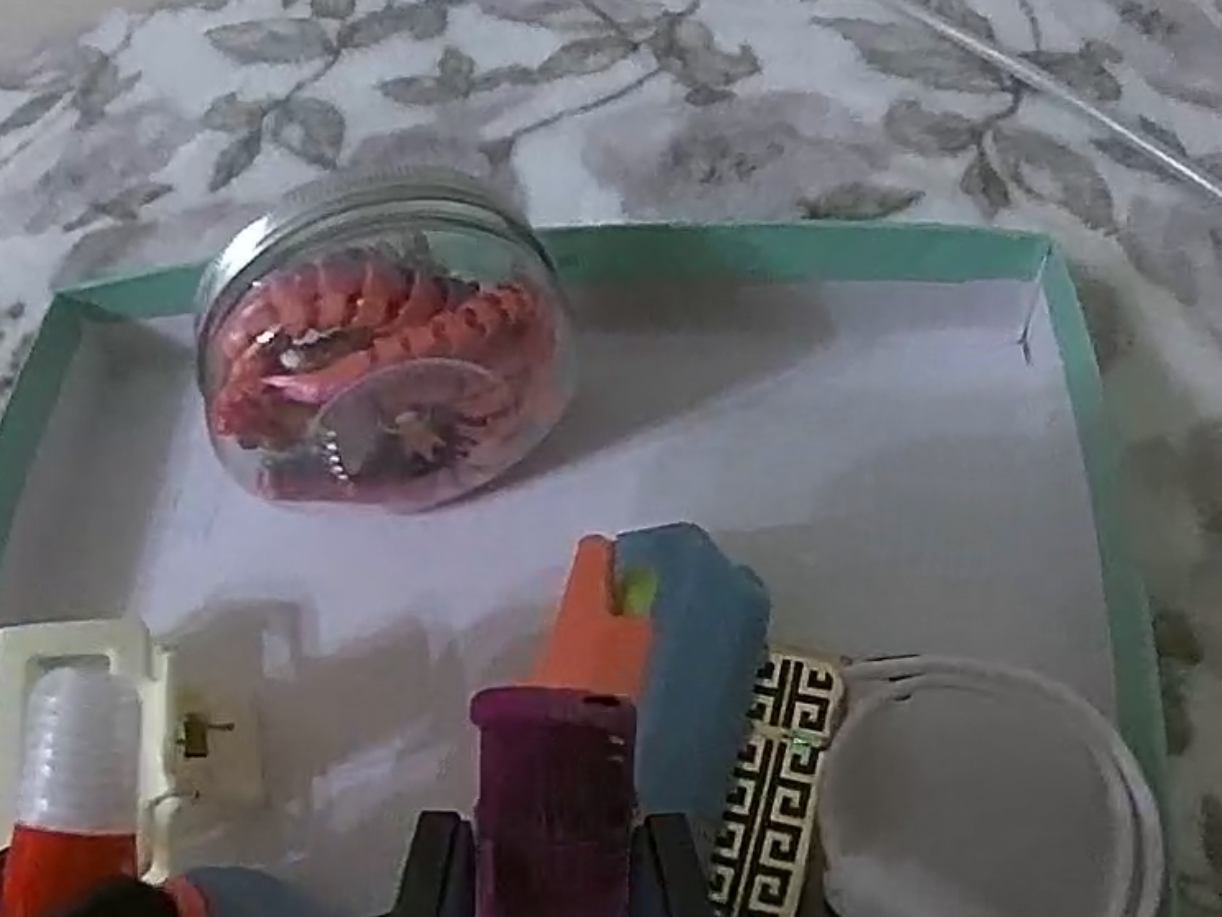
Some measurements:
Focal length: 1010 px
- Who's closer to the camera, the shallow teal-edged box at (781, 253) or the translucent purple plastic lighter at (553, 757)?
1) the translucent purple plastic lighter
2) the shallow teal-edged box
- 1
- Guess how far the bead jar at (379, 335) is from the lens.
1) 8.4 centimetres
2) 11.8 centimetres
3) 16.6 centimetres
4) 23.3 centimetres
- 3
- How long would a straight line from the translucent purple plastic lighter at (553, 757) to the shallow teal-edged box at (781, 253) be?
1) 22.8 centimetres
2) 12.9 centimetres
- 2
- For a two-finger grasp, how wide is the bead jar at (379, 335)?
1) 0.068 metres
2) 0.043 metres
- 1
